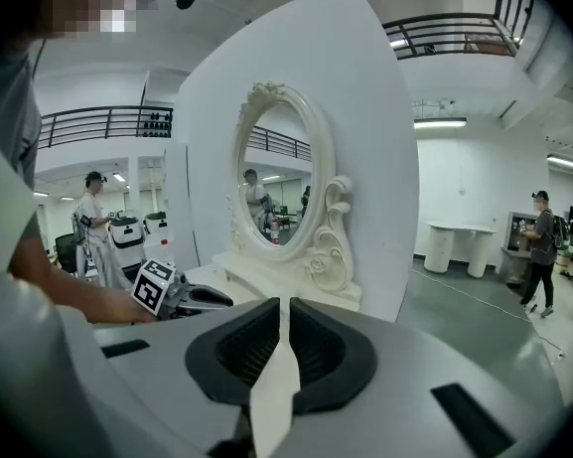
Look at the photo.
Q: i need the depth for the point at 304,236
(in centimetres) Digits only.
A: 44.0
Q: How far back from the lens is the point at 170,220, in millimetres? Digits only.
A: 1466
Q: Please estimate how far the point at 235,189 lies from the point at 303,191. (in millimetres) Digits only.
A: 389
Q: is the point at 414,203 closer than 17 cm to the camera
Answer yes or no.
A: No
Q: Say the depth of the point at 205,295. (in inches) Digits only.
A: 11.8
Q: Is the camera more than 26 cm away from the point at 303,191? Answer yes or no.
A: Yes
